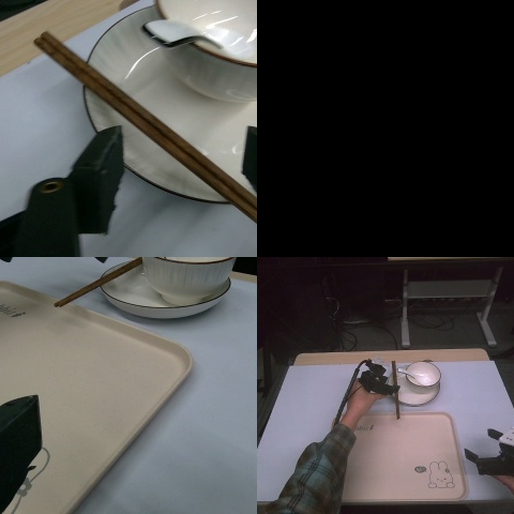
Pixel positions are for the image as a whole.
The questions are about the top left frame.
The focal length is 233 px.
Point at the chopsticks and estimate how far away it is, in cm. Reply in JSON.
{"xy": [151, 124], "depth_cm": 14.3}
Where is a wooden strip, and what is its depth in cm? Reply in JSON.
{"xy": [1, 48], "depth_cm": 23.0}
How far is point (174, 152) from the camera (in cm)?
13.8
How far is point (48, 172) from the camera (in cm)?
16.1
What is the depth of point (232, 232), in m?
0.150
